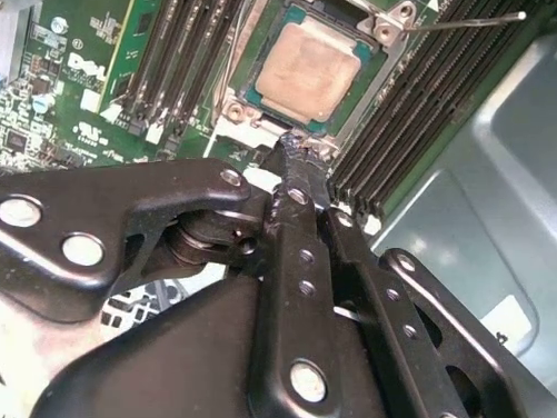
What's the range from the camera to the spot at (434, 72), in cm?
The depth is 22.1 centimeters.
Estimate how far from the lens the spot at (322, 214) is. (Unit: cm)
Somewhere near 13.0 centimeters.
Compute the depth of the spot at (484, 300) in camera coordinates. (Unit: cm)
About 18.5 centimeters.
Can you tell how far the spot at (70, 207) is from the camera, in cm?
The camera is 7.3 centimeters from the spot at (70, 207).
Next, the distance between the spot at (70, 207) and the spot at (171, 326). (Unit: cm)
They're about 2.7 centimeters apart.
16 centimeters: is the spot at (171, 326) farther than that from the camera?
Nope
